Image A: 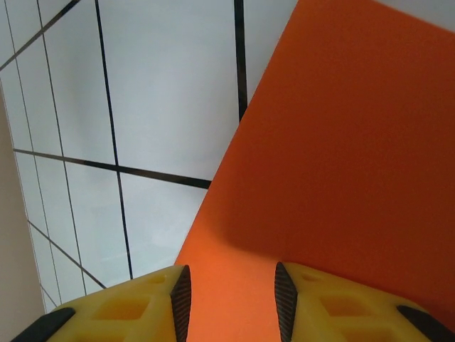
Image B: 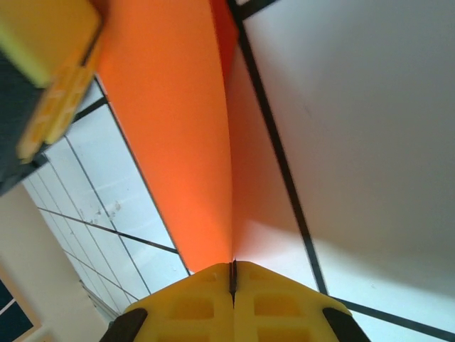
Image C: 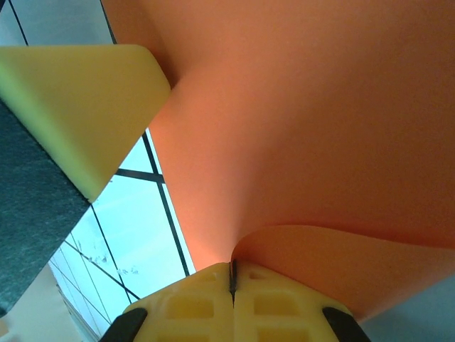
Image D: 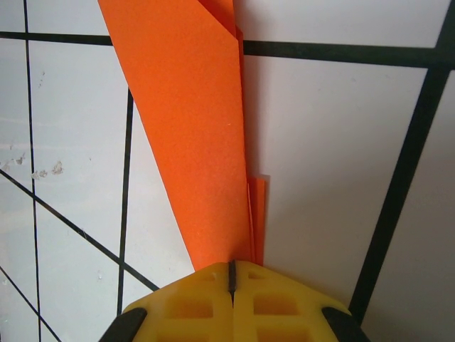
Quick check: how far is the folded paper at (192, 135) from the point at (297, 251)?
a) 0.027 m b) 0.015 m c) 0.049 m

c

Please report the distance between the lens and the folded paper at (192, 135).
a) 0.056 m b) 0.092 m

b

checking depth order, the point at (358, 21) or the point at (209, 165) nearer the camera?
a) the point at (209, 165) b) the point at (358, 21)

b

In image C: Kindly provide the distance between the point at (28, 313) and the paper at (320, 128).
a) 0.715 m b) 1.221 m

a

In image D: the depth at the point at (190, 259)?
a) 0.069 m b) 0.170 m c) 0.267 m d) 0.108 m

d

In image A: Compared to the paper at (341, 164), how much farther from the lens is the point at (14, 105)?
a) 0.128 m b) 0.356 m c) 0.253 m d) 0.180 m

c

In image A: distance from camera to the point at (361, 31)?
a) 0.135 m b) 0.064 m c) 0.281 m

b

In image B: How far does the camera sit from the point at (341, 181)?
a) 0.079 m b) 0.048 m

a

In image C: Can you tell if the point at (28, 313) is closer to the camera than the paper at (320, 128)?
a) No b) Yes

a

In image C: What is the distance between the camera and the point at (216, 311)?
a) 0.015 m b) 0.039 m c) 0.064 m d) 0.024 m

c

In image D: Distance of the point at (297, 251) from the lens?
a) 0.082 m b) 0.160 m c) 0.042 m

a

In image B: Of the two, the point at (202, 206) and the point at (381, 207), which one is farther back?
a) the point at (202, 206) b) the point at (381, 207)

a

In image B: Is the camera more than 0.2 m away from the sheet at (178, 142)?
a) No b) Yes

a

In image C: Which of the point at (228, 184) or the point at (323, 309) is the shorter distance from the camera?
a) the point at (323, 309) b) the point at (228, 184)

a

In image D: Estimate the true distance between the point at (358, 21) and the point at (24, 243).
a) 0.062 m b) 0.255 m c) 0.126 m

b

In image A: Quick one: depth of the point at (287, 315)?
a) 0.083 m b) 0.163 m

a

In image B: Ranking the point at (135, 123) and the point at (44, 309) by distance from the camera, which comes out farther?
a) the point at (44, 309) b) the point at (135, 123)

a

